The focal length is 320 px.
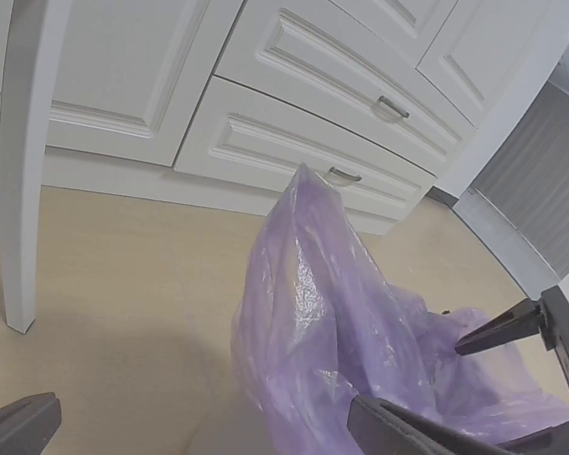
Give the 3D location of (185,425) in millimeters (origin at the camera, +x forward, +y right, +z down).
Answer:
(308, -102, 222)

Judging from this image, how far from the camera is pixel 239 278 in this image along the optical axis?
0.55m

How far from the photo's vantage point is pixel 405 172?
2.890ft

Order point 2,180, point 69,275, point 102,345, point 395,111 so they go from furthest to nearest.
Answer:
point 395,111
point 69,275
point 102,345
point 2,180

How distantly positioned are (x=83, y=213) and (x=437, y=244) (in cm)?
146.5

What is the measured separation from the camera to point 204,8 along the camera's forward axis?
15.15 inches

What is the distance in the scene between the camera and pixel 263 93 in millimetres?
526

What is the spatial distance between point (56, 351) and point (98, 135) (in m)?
0.33

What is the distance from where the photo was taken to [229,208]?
0.69 meters

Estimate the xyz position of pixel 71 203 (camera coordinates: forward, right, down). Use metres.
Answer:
(0.453, -0.349, -0.044)

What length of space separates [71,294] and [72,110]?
270 mm

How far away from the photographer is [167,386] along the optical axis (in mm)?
331

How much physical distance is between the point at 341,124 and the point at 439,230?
1.29 metres

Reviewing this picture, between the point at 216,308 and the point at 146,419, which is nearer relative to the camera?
the point at 146,419

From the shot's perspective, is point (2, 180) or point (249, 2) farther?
point (249, 2)

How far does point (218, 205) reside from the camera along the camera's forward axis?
0.67m

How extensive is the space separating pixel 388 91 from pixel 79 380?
0.73m

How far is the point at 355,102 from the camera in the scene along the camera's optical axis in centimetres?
62.8

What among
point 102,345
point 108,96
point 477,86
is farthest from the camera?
point 477,86

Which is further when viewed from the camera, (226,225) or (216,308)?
(226,225)

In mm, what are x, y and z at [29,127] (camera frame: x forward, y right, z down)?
(154, -155, -66)

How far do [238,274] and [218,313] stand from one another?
0.11m

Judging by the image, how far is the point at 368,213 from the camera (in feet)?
3.15
